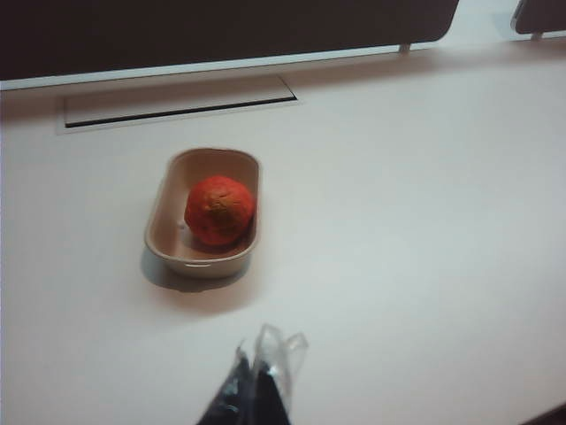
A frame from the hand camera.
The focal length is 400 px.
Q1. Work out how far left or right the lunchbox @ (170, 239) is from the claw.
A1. To line the gripper up with the lunchbox @ (170, 239), it needs to move 0.126 meters to the left.

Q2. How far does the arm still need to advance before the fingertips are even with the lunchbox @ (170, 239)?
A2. Projected onto the approach axis, the distance from the fingertips to the lunchbox @ (170, 239) comes to 0.306 meters.

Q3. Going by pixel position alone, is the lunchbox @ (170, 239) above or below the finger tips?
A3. In the image, the lunchbox @ (170, 239) is above the finger tips.

